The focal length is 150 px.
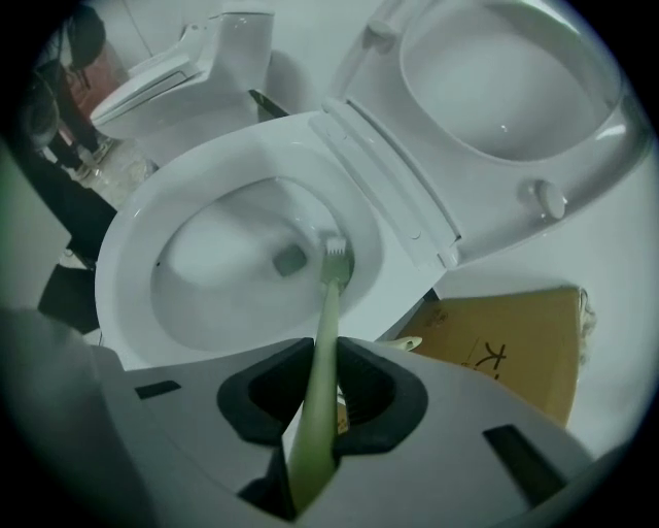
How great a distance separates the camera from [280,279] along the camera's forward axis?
1.366 feet

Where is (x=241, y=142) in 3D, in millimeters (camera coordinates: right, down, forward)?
(-133, -181, 186)

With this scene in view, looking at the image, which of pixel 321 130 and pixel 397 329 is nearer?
pixel 321 130

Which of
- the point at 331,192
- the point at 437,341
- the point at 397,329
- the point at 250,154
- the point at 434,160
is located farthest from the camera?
the point at 397,329

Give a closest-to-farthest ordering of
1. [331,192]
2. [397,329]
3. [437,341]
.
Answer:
[331,192] → [437,341] → [397,329]

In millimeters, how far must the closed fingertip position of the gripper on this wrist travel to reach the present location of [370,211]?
180

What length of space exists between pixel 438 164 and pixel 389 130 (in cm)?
9.1

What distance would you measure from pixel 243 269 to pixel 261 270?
0.050 m

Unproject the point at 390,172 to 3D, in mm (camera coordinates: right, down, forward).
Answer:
(94, -131, 204)

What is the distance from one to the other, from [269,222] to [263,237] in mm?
43

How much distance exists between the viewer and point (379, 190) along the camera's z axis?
8.12 inches

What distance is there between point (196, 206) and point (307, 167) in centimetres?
20.2

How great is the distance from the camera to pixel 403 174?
0.664 ft

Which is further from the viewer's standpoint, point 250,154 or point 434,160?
point 250,154

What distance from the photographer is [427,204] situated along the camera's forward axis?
0.655 feet

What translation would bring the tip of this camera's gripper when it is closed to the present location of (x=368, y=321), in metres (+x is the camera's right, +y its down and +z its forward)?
(0.054, 0.018, 0.064)

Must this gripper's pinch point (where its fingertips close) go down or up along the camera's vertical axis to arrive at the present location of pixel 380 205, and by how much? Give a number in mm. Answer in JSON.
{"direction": "up", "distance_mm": 131}

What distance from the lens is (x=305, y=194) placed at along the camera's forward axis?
12.78 inches

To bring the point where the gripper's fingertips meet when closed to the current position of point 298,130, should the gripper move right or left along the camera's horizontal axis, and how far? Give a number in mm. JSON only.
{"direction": "left", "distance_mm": 43}

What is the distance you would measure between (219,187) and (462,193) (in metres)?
0.368

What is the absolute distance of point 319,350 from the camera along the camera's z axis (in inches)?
4.10

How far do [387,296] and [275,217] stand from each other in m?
0.296

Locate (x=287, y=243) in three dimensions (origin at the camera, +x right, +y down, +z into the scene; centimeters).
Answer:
(-11.1, -4.6, 41.9)

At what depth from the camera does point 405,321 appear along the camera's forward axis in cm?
69.9

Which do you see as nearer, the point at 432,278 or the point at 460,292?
the point at 432,278

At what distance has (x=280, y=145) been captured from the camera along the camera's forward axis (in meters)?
0.209

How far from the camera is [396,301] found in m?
0.186
